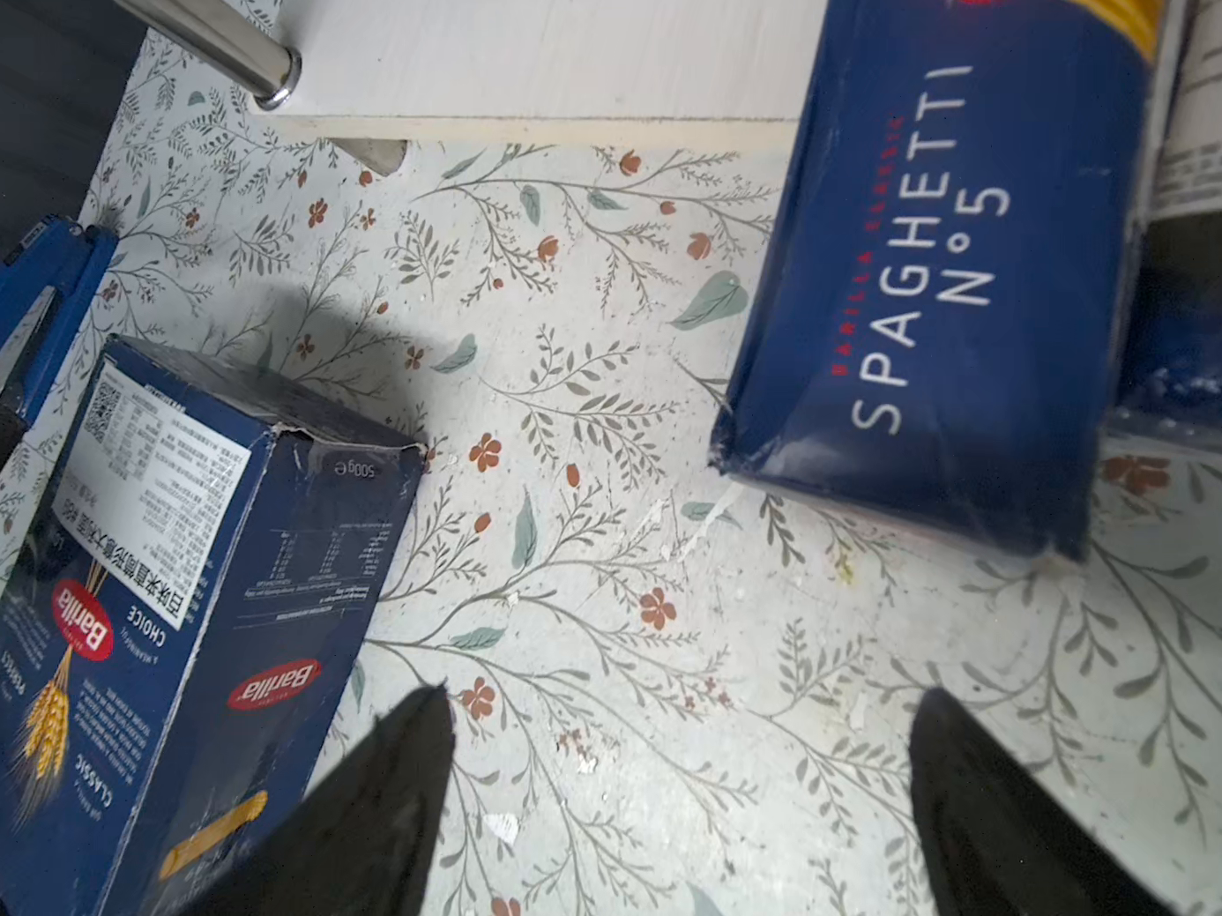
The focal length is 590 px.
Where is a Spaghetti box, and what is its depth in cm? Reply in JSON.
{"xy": [125, 755], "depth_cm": 21.5}
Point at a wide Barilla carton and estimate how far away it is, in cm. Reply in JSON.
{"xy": [925, 368], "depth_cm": 10.8}
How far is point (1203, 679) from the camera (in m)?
0.162
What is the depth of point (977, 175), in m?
0.109
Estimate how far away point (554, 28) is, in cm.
21.7
